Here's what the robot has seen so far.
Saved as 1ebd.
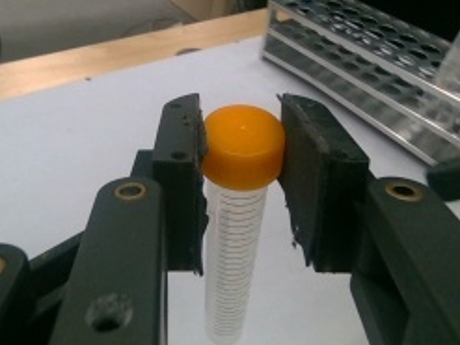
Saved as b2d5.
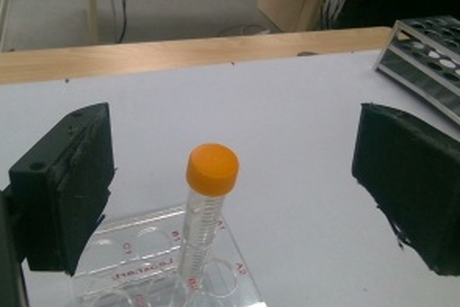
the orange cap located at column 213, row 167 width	19 millimeters
